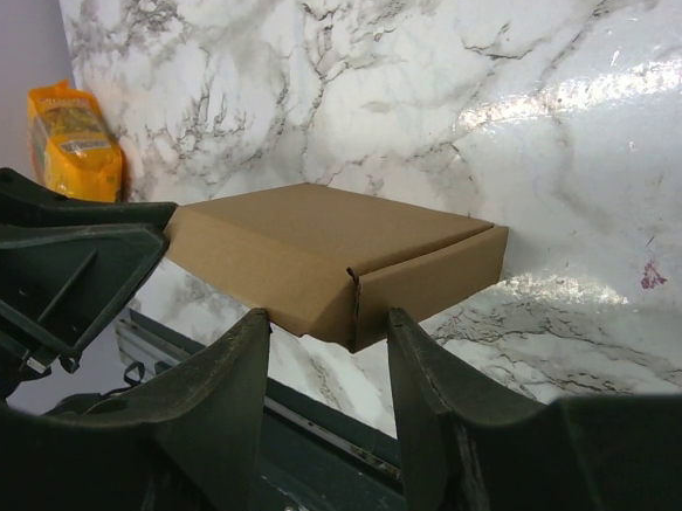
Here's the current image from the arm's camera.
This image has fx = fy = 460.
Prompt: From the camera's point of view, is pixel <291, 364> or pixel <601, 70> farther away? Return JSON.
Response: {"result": "pixel <291, 364>"}

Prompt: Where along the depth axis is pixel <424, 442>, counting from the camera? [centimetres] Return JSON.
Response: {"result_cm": 8.0}

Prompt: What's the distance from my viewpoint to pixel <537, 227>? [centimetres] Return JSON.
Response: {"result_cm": 17.4}

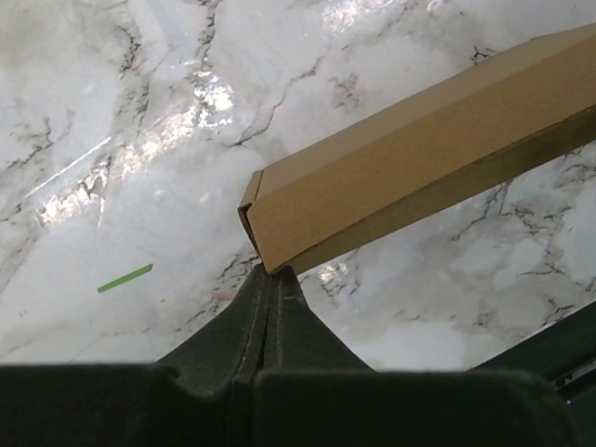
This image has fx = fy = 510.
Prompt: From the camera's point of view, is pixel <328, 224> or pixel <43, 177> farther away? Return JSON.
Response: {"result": "pixel <43, 177>"}

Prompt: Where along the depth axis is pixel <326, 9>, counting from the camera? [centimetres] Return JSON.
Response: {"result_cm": 21.4}

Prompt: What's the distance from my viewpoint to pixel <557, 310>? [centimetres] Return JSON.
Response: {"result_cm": 23.8}

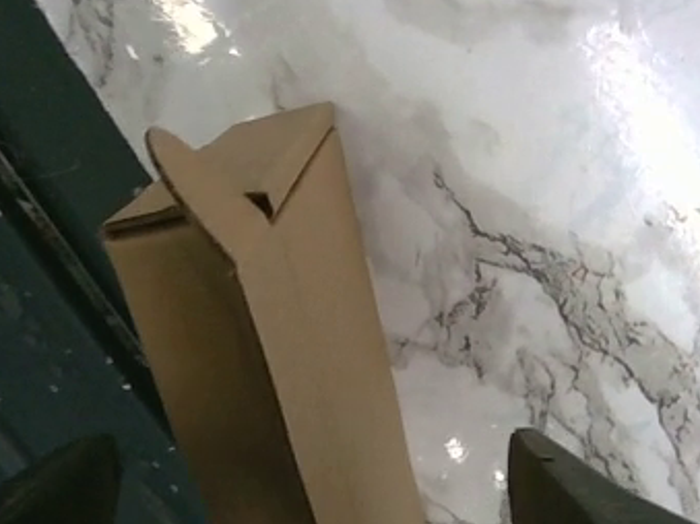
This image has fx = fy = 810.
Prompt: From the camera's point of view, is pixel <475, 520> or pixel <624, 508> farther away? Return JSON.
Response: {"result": "pixel <475, 520>"}

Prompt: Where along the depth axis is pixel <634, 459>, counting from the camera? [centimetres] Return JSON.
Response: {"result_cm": 21.6}

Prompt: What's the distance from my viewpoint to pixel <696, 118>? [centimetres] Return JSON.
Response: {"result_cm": 18.8}

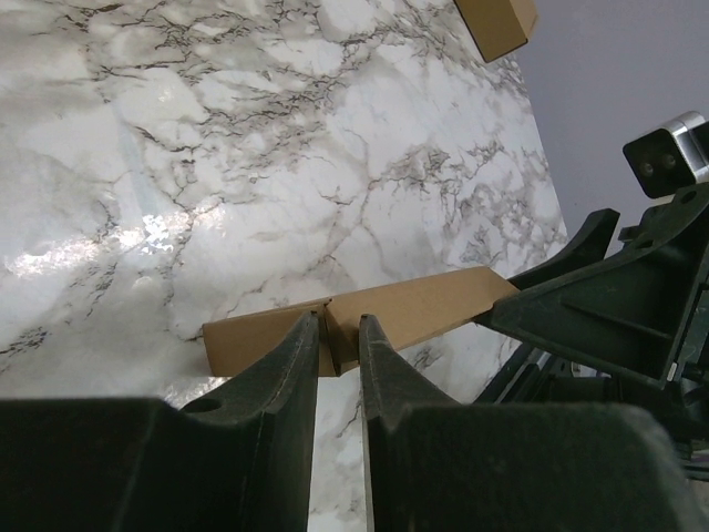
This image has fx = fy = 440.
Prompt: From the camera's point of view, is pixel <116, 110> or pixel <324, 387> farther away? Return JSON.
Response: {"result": "pixel <324, 387>"}

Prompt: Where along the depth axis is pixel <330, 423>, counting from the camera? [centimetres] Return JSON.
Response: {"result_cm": 24.9}

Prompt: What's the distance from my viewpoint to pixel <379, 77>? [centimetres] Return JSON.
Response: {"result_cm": 34.6}

